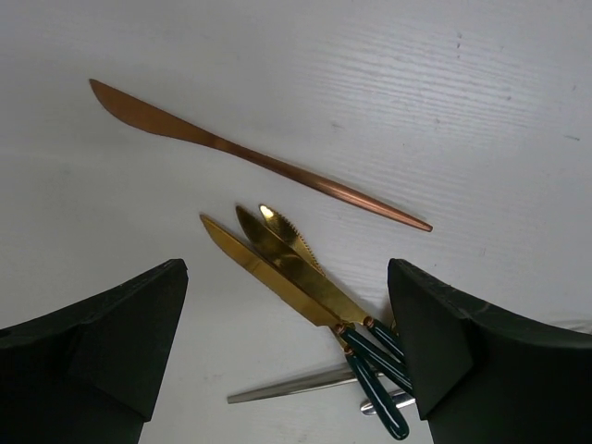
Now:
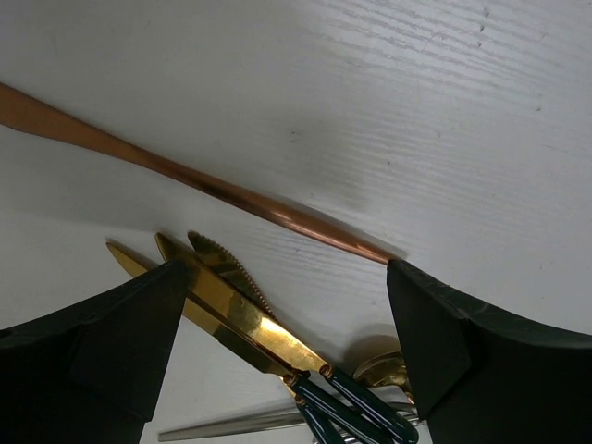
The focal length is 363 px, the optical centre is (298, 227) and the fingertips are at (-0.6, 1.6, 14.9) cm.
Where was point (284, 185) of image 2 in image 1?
[330, 164]
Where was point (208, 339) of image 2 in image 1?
[272, 298]
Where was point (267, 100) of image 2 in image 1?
[315, 102]
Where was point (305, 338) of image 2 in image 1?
[350, 293]
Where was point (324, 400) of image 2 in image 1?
[369, 348]
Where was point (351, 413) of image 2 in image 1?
[394, 361]
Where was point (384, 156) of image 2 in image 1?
[400, 139]
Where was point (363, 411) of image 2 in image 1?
[403, 358]
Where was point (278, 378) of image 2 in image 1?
[329, 331]
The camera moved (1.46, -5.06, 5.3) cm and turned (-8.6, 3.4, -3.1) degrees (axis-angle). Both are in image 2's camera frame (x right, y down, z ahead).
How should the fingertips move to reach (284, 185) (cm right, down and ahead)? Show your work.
In image 1: (330, 164)
Lens distortion: small
Corrected for the turn = (330, 164) rotated by (8.6, -3.4, 3.1) degrees = (314, 108)
Shift in y = 108 − 185 = -77 px
Pixels from centre = 108 − 227 = -119 px
Depth = (focal length × move down − pixels from centre × move ahead) ÷ shift = (363 × (-5.06) − (-119) × 5.3) ÷ (-77) = (-1836.78 − (-630.7)) ÷ (-77) = -1206.08 ÷ (-77) = 15.7 cm
Right of the camera = (x − centre x) × depth ÷ focal length = (284 − 298) × 15.7 ÷ 363 = -0.6 cm
Down from the camera = (y − centre y) × depth ÷ focal length = (185 − 227) × 15.7 ÷ 363 = -1.8 cm
From the fingertips = (right, down, depth) − fingertips = (-0.6, -1.8, 15.7) − (-0.6, 1.6, 14.9) = (0.0, -3.4, 0.8) cm
Between the fingers? no
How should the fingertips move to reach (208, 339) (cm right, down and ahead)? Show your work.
In image 1: (272, 298)
Lens distortion: small
Corrected for the turn = (272, 298) rotated by (8.6, -3.4, 3.1) degrees = (249, 241)
Shift in y = 241 − 339 = -98 px
Pixels from centre = 241 − 227 = 14 px
Depth = (focal length × move down − pixels from centre × move ahead) ÷ shift = (363 × (-5.06) − 14 × 5.3) ÷ (-98) = (-1836.78 − 74.2) ÷ (-98) = -1910.98 ÷ (-98) = 19.5 cm
Right of the camera = (x − centre x) × depth ÷ focal length = (208 − 298) × 19.5 ÷ 363 = -4.8 cm
Down from the camera = (y − centre y) × depth ÷ focal length = (339 − 227) × 19.5 ÷ 363 = 6.0 cm
From the fingertips = (right, down, depth) − fingertips = (-4.8, 6.0, 19.5) − (-0.6, 1.6, 14.9) = (-4.2, 4.4, 4.6) cm
Between the fingers? no
